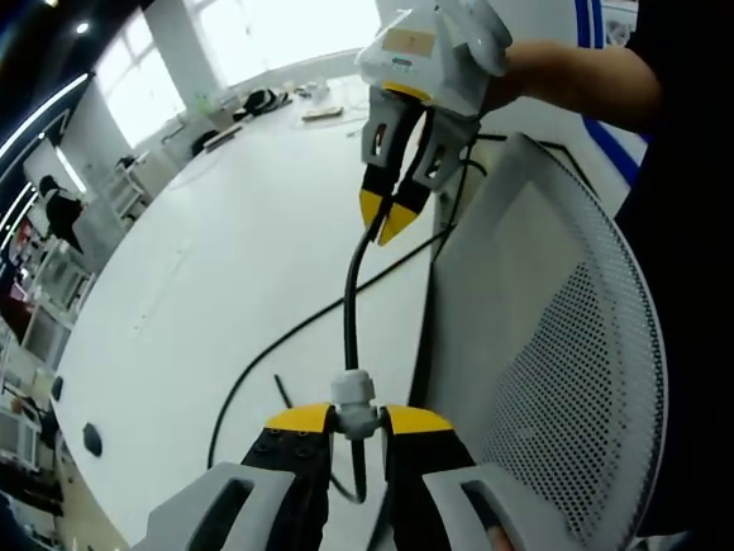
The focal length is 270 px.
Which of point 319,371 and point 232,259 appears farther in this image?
point 232,259

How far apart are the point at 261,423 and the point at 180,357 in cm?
21.7

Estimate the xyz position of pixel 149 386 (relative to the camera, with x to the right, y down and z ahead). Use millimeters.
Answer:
(-406, 207, 349)

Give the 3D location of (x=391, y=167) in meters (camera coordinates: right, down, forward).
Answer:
(0.020, -0.084, 0.198)

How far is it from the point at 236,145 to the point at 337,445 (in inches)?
47.32

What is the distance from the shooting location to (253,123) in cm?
117.6

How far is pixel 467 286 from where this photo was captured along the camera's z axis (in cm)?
29.3

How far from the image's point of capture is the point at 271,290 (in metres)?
0.430

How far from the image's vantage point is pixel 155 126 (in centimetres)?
215.4

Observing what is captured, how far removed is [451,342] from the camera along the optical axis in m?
0.302

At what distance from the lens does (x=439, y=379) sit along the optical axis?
292mm

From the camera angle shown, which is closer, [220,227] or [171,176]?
[220,227]

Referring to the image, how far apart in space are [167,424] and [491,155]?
2.356 meters

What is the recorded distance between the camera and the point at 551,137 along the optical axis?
70.39 inches

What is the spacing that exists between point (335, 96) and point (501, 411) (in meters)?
1.399

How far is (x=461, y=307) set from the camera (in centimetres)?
29.9

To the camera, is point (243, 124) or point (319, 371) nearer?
point (319, 371)

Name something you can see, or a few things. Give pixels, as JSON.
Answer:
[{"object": "black cable", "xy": [352, 297]}, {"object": "white cable gland", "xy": [354, 398]}]
